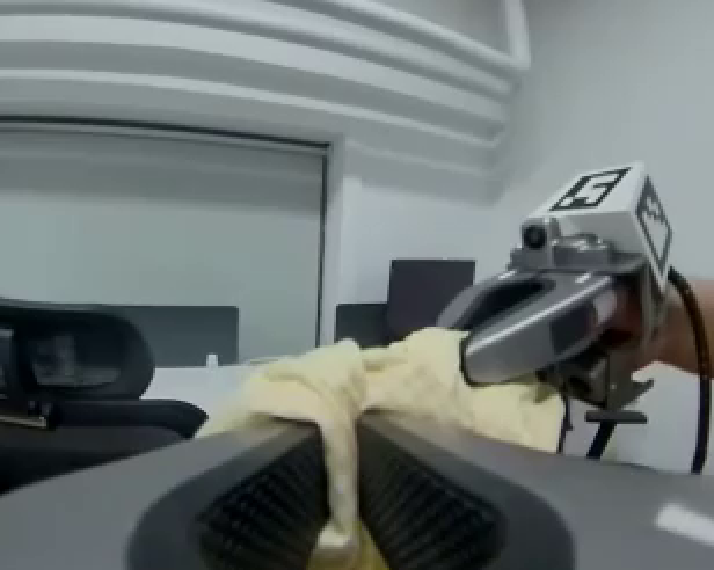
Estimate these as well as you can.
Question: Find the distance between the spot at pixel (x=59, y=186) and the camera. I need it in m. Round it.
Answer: ~1.17 metres

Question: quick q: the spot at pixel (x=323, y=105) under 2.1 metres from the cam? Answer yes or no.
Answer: yes

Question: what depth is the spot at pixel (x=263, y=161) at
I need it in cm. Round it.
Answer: ~155 centimetres

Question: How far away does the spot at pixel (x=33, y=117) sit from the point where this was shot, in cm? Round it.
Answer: ~105 centimetres

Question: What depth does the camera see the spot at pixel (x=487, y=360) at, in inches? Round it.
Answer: ~6 inches

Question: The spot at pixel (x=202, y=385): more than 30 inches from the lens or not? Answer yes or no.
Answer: yes

